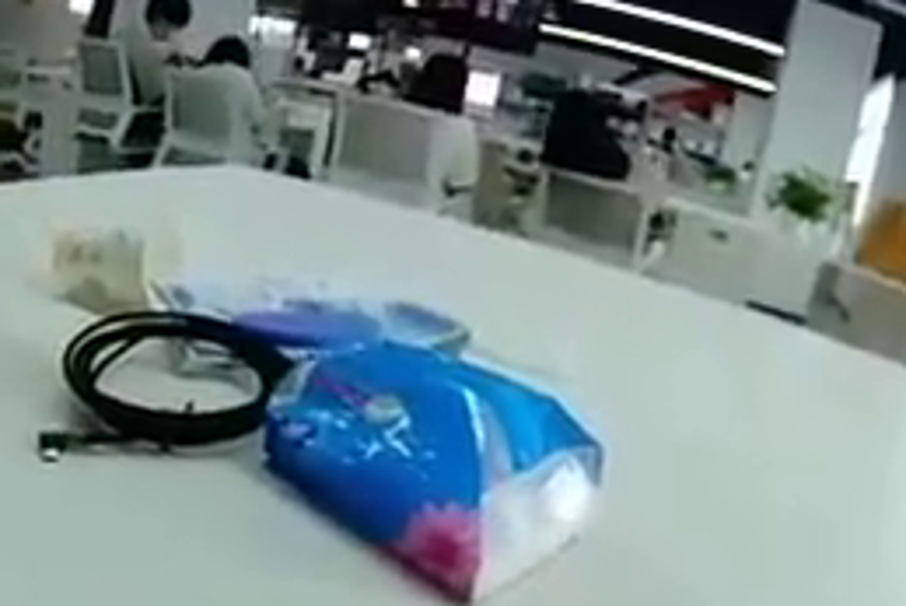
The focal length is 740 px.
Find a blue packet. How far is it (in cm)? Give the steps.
Position in the image: (439, 457)
Edge pixels: (375, 542), (487, 373)
Span in the image = sqrt((487 - 375)^2 + (542 - 373)^2) = 203 px
True span ≈ 9.2 cm
Depth = focal length * true span / span in the image = 740 * 9.2 / 203 = 33.5 cm
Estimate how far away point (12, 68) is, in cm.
446.1
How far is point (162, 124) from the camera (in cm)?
363.9
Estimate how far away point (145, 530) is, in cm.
30.0
